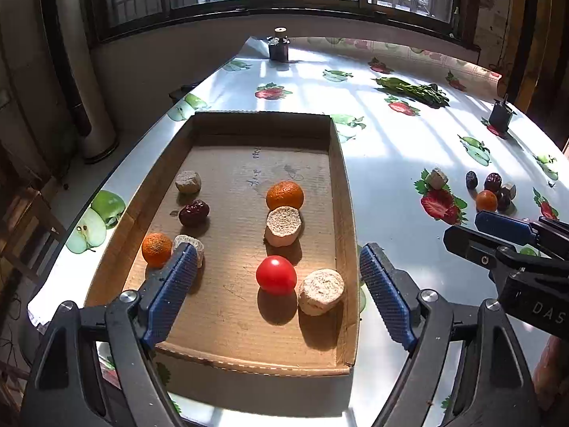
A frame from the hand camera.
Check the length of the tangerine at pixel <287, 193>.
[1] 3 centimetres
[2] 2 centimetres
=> 1
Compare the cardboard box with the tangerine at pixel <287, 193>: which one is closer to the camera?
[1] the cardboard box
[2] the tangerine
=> 1
